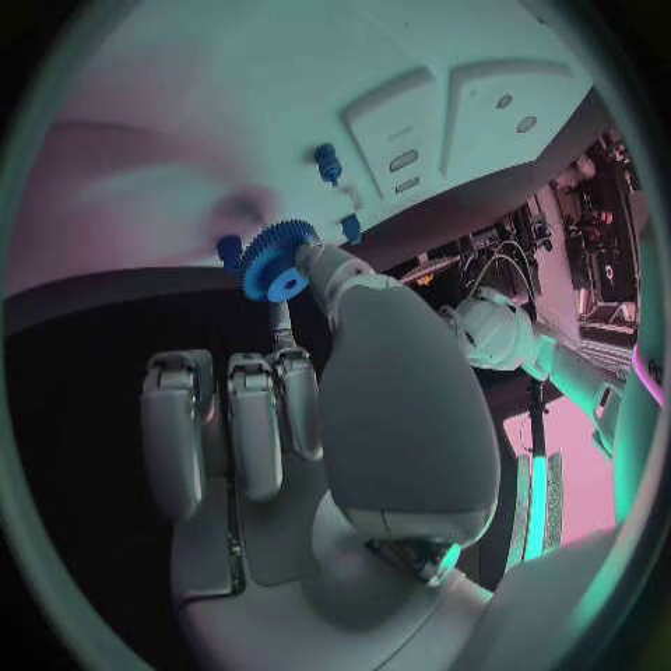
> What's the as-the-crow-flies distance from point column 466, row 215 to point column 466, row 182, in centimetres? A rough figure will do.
The estimated distance from point column 466, row 182 to point column 466, row 215 is 17 centimetres.
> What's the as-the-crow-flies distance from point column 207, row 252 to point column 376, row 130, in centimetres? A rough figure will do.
The estimated distance from point column 376, row 130 to point column 207, row 252 is 15 centimetres.
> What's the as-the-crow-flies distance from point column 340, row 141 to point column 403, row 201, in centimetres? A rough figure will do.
The estimated distance from point column 403, row 201 to point column 340, row 141 is 13 centimetres.
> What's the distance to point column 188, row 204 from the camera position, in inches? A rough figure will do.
Measured from the camera, point column 188, row 204 is 3 inches away.
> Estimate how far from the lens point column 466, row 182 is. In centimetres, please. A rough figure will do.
Point column 466, row 182 is at a depth of 16 centimetres.
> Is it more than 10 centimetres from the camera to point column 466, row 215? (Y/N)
Y
